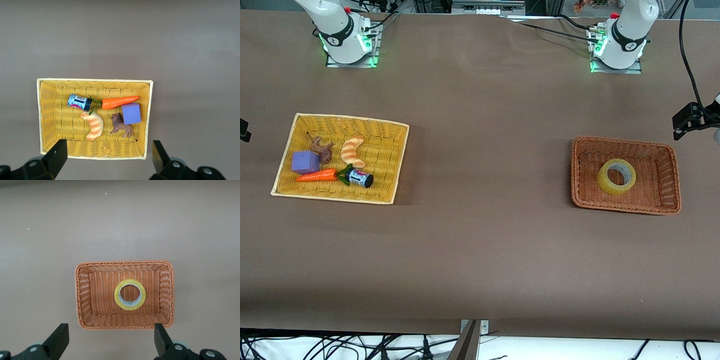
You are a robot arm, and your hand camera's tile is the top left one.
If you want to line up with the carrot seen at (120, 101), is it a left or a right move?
right
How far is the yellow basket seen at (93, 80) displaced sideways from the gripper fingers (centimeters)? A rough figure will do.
left by 7 centimeters
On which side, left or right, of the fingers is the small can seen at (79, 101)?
left
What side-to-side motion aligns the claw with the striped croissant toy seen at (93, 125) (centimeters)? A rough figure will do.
left by 8 centimeters
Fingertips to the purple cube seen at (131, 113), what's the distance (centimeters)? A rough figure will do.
35 centimeters
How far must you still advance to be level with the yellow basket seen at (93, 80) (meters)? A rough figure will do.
0.32 meters
